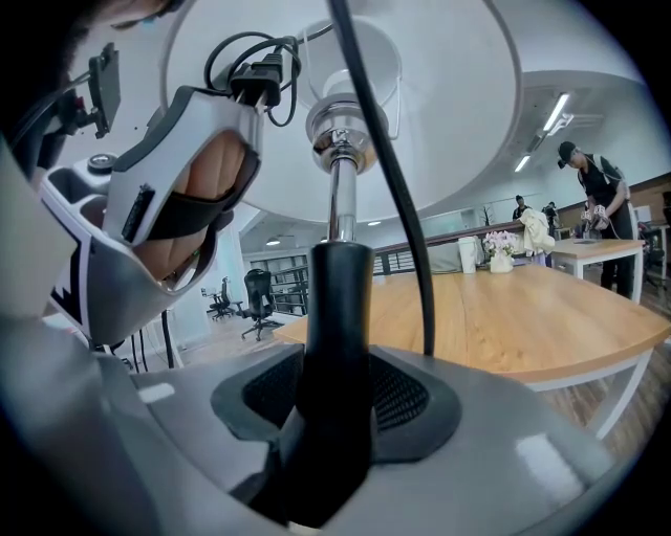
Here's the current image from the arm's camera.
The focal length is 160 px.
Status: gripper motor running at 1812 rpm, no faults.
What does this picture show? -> It is a fisheye view of a lamp with a white shade held up close, with a hand in a grey device holding a plug and a bright office behind.
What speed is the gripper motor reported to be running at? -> The gripper motor is reported to be running at 1812 rpm.
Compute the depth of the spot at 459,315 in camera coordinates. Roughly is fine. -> Looks like 335 millimeters.
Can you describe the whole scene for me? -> A wide, round-edged view looks past a grey gripper at a lamp with a white shade, while a hand in a grey and white device holds a black plug and cord on the left. Behind it is a bright room with wooden tables, pink flowers and black office chairs. A person in a dark cap stands working at a table on the right, with someone else farther back.
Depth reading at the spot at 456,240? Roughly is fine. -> Looks like 914 millimeters.
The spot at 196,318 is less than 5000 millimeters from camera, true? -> yes
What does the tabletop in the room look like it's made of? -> It looks like light-coloured wood.
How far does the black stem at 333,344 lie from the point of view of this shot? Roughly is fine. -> I'd estimate 89 millimeters.
